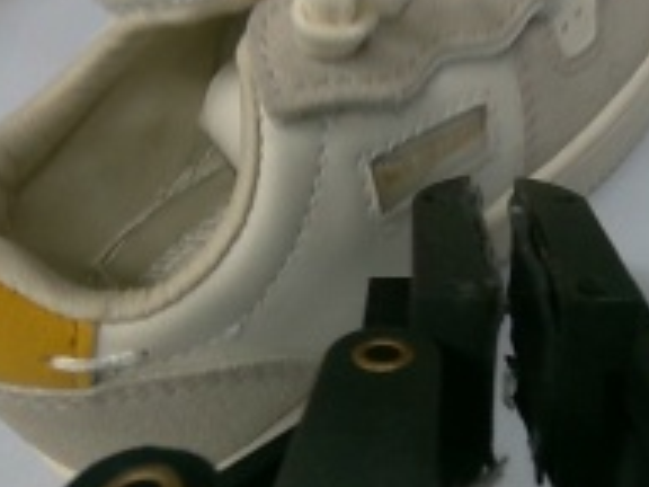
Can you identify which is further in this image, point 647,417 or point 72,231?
point 72,231

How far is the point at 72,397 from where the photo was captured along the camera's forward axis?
110 mm

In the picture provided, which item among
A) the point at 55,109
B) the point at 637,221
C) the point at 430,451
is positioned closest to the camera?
the point at 430,451

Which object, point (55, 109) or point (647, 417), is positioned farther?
point (55, 109)

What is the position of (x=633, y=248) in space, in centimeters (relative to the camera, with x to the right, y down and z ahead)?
(5.9, 0.1, 13.4)

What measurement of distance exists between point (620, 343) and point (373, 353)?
0.97 inches

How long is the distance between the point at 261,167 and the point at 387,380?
0.108ft

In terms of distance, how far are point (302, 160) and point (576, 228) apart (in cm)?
3.4

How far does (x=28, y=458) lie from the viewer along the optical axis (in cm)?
15.7

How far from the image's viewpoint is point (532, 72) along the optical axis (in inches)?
4.14

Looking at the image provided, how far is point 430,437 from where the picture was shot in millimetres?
60

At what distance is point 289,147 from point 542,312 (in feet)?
0.12

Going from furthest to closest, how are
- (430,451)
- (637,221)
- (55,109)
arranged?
(637,221) → (55,109) → (430,451)

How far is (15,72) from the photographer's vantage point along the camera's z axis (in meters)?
0.22

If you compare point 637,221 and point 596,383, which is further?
point 637,221

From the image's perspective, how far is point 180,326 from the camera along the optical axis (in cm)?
10.6

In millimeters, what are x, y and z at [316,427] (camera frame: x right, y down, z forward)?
(0, 15, 63)

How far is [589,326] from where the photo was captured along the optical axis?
7.1 cm

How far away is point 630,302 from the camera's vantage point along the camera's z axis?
0.07 m

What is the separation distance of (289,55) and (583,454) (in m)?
0.06

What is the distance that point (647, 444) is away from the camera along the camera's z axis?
64 millimetres

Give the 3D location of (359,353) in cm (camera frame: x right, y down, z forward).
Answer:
(0.4, 1.0, 7.1)
